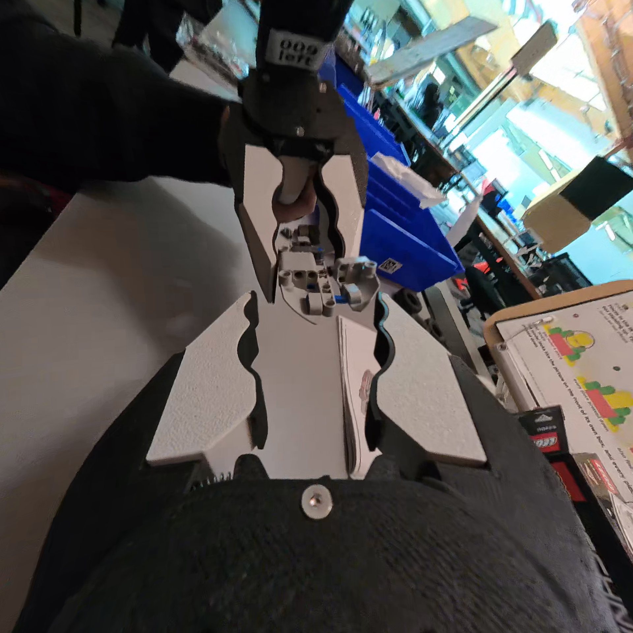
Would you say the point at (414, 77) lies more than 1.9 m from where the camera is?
yep

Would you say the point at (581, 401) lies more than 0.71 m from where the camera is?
nope

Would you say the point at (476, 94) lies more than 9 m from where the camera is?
nope

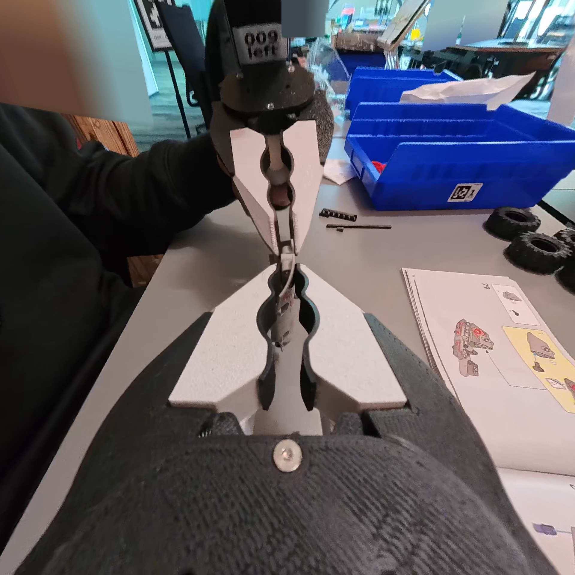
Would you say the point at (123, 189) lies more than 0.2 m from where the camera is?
yep

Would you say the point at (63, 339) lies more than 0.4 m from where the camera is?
nope

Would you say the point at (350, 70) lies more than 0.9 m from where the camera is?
yep

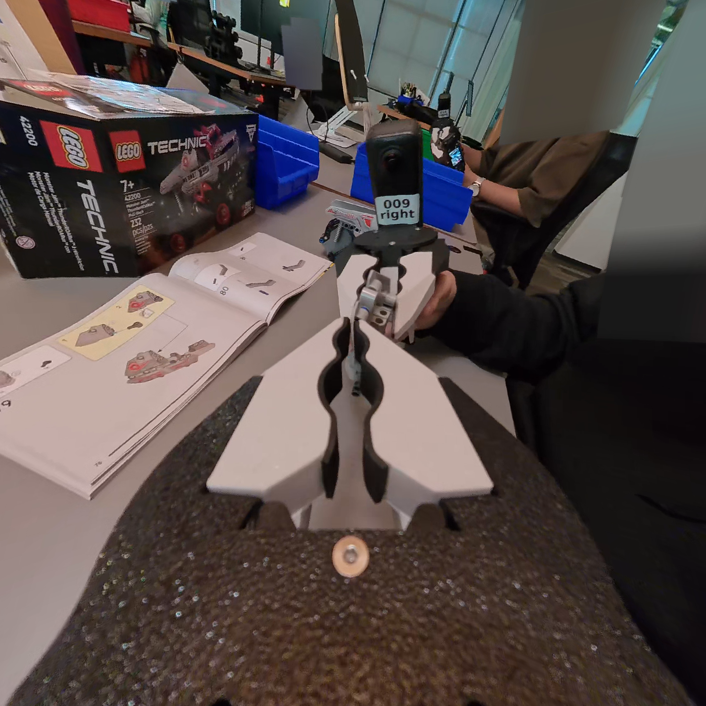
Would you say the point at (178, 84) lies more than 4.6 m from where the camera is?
nope

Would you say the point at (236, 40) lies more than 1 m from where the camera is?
yep

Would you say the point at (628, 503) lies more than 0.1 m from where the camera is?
yep

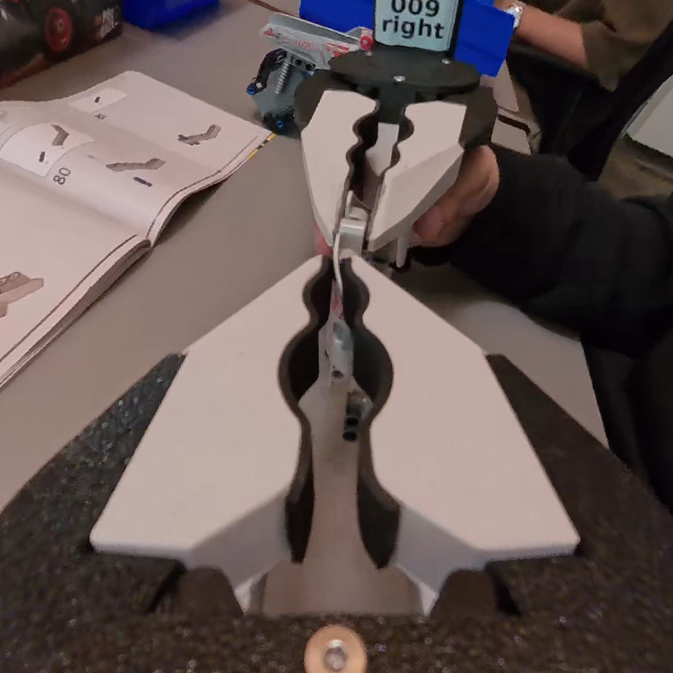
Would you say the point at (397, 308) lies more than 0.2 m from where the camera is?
nope

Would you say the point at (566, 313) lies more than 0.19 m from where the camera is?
yep

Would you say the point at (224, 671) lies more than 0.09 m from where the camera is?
nope

